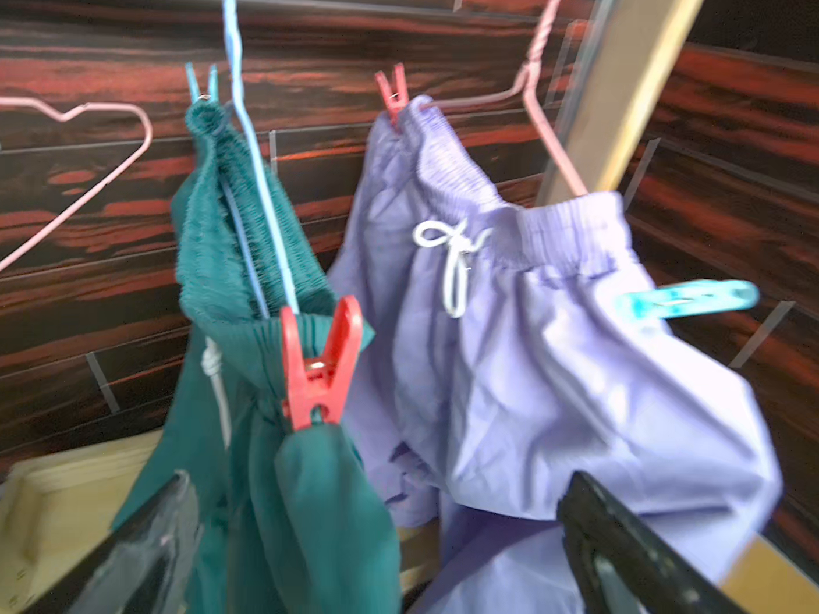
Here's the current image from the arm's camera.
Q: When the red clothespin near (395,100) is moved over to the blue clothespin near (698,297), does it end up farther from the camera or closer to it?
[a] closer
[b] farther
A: [a]
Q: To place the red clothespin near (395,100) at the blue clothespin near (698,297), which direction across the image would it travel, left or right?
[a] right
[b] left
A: [a]
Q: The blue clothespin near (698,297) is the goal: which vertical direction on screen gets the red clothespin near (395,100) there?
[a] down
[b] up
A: [a]
